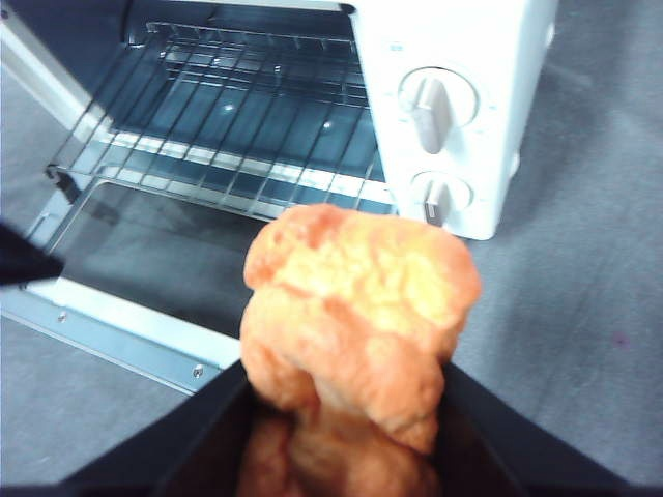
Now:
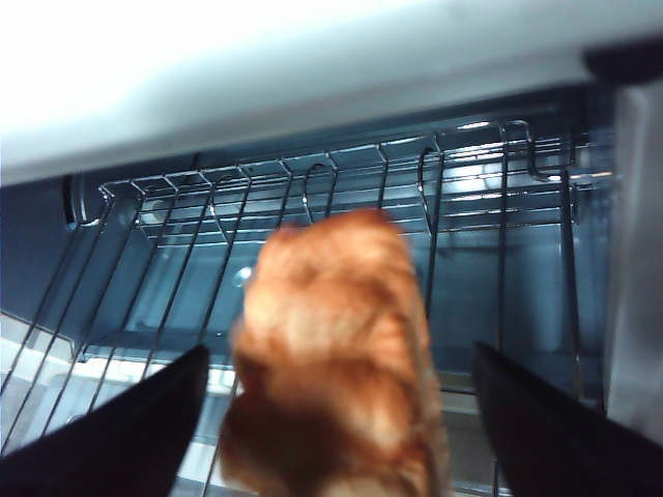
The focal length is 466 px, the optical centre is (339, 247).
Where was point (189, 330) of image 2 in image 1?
[187, 133]
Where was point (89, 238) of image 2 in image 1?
[134, 57]
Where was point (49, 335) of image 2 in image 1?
[101, 112]
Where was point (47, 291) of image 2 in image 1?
[104, 81]
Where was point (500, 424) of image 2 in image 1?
on the gripper
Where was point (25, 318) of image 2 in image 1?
[89, 93]
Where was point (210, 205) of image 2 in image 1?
[216, 57]
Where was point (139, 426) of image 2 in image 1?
on the gripper
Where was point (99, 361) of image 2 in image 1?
[130, 135]
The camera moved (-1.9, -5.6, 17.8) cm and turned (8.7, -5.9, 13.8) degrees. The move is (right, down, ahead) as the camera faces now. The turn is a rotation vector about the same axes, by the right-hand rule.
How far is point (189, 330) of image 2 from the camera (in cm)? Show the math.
In image 1: (187, 133)
Lens distortion: small
With the camera's turn undone = (187, 133) rotated by (-8.7, 5.9, -13.8) degrees = (227, 239)
Parallax in y = 239 - 330 = -91 px
Pixels from centre = 239 - 247 = -8 px
Depth = (focal length · move down - pixels from centre · move ahead) / parallax = (466 · (-5.6) - (-8) · 17.8) / (-91) = (-2609.6 - (-142.4)) / (-91) = -2467.2 / (-91) = 27.1 cm
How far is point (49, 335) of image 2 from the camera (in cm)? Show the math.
In image 1: (101, 112)
Lens distortion: small
With the camera's turn undone = (101, 112) rotated by (-8.7, 5.9, -13.8) degrees = (148, 240)
Parallax in x = 148 - 49 = 99 px
Pixels from centre = 148 - 339 = -191 px
Depth = (focal length · move right - pixels from centre · move ahead) / parallax = (466 · (-1.9) - (-191) · 17.8) / 99 = (-885.4 - (-3399.8)) / 99 = 2514.4 / 99 = 25.4 cm
